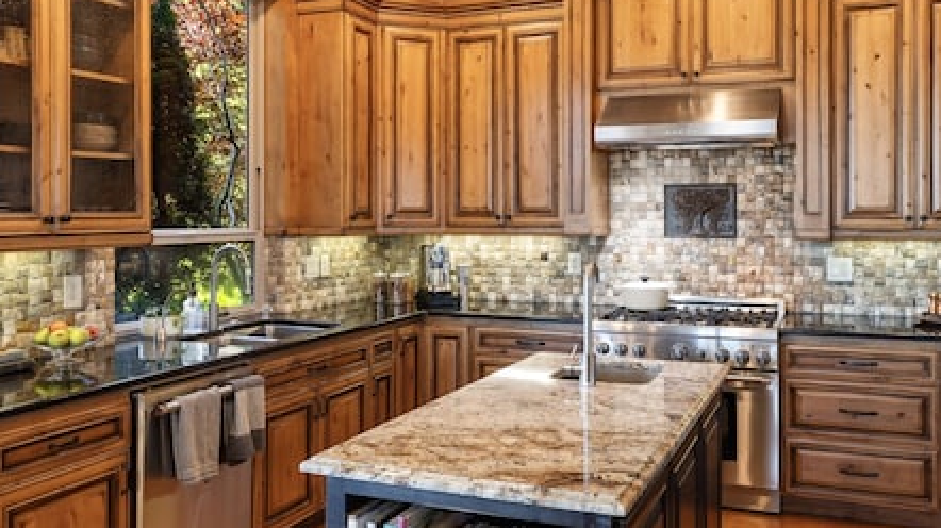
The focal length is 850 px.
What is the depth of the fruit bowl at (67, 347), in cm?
293.4
